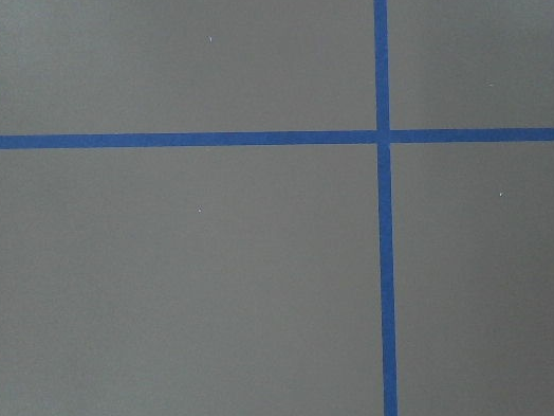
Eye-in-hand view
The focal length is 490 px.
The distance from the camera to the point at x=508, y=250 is 0.363 m.
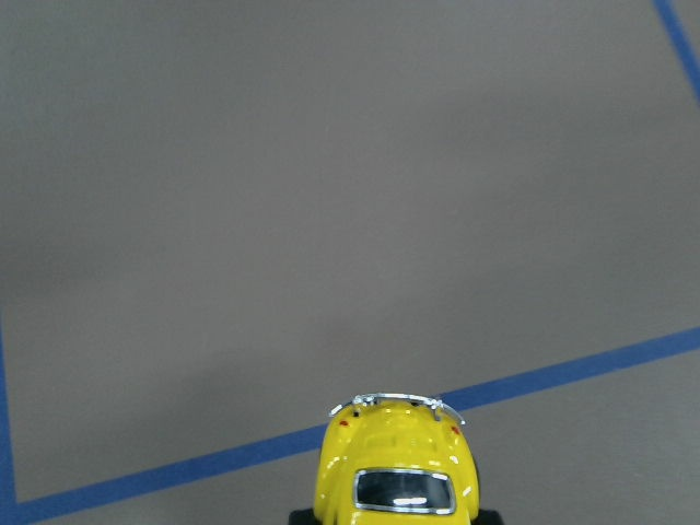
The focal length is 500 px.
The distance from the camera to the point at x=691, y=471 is 0.247 m.
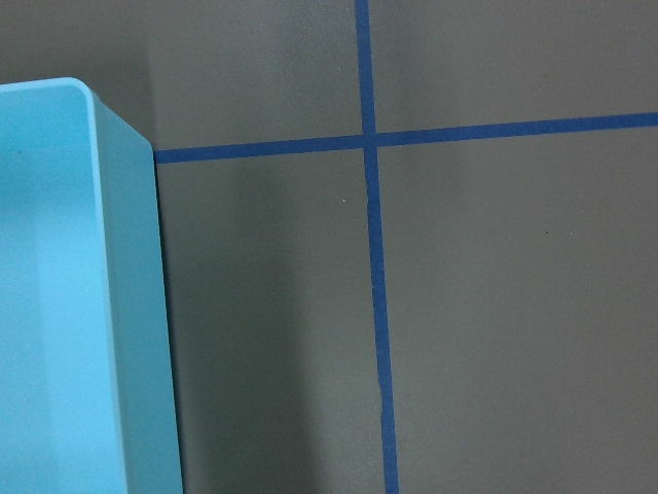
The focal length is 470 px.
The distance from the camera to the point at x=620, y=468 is 0.356 m.
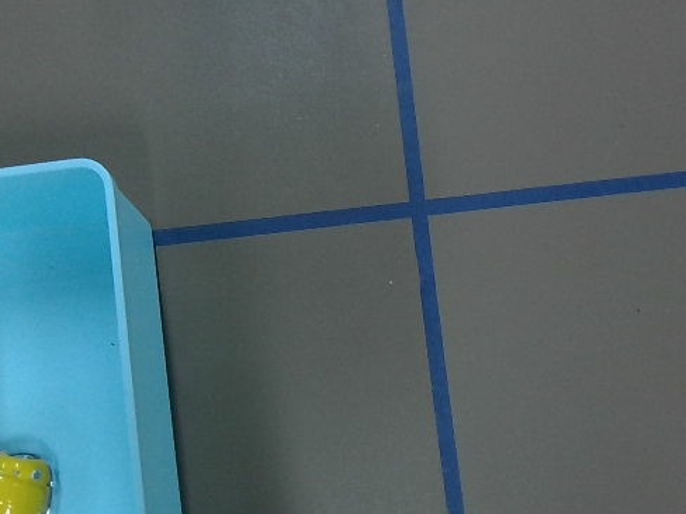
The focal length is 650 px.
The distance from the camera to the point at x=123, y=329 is 0.293 m.
